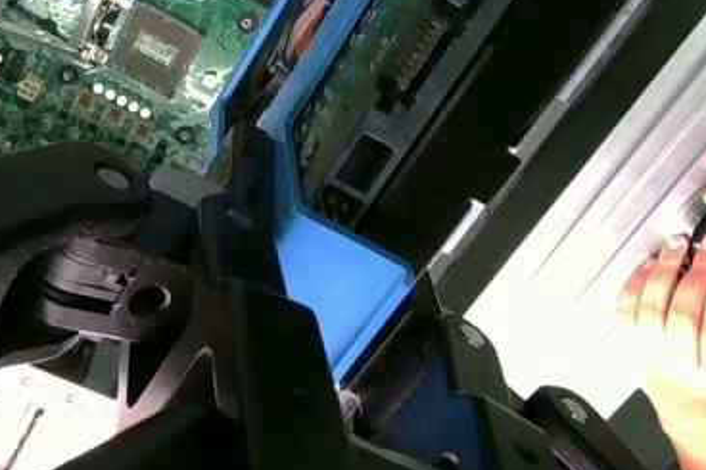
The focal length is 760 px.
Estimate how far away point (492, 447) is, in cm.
9.5
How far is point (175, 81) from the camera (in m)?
0.434
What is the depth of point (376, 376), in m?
0.133
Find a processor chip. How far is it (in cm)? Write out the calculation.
Position in the image: (158, 45)
Opposite edges: (123, 32), (187, 66)
Apparent size = sqrt((187 - 123)^2 + (66 - 32)^2) = 72 px
Physical size ≈ 4.0 cm
Distance = focal length * physical size / apparent size = 760 * 4.0 / 72 = 42.2 cm
